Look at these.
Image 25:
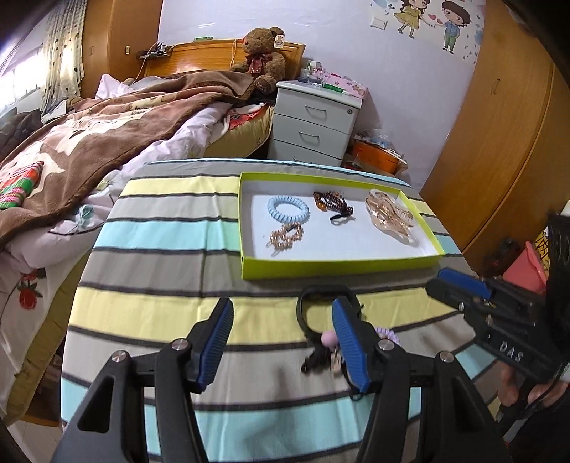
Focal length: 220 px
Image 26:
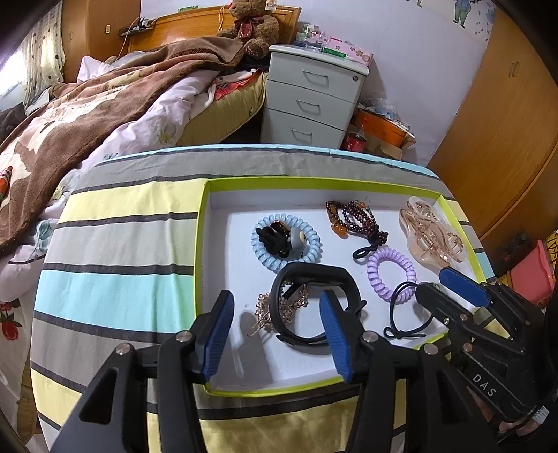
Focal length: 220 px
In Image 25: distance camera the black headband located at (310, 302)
~20.5 cm.
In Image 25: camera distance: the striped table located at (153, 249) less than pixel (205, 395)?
No.
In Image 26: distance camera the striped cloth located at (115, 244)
~14.7 cm.
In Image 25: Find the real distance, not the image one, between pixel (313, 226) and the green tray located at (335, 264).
~7.9 cm.
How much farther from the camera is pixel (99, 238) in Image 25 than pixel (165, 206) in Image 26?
2.9 cm.
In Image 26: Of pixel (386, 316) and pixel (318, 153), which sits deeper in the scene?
Pixel (318, 153).
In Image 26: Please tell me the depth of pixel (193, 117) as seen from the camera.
~52.1 cm.
